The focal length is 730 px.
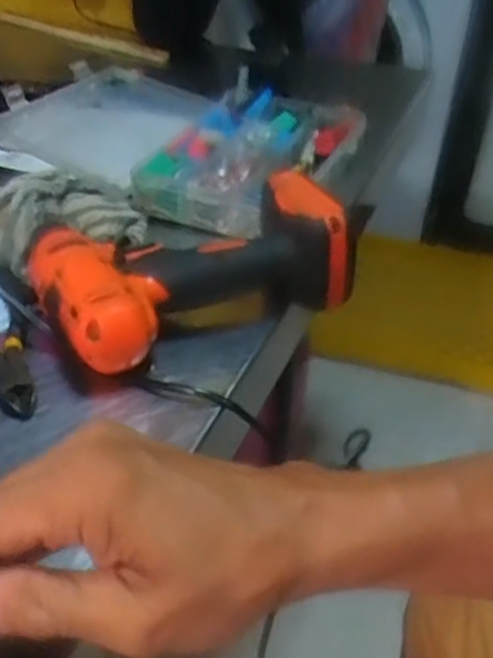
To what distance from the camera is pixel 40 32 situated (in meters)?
0.955

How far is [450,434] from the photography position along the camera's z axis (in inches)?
57.43

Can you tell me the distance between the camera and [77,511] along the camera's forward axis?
0.210 meters

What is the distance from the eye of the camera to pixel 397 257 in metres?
1.962

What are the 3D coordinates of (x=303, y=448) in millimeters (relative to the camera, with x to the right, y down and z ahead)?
(111, 240, 1430)

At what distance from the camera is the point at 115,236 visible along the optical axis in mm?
524

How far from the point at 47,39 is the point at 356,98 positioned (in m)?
0.395

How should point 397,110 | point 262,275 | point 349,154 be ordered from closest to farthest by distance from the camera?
1. point 262,275
2. point 349,154
3. point 397,110

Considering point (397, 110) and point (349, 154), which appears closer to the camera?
point (349, 154)

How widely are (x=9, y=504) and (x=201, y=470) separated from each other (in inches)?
2.45

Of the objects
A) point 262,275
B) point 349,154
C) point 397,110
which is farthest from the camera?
point 397,110

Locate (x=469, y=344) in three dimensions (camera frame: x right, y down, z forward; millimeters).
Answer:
(472, 42, 1591)

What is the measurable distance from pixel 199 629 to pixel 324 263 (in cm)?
26.9

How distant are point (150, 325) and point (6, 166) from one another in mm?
308

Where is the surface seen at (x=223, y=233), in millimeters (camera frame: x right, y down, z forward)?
(-18, -68, 556)

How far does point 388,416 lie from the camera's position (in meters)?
1.449

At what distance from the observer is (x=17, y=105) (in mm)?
620

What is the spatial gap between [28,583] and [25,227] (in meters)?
0.335

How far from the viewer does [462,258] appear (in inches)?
74.18

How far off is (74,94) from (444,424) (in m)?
1.033

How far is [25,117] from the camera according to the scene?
62.4 cm
